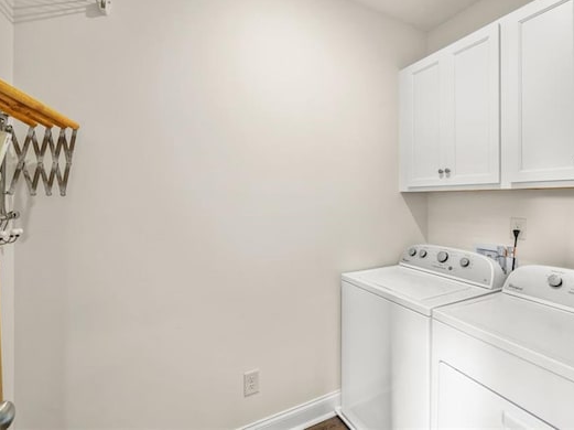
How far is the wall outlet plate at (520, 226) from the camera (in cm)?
174.7
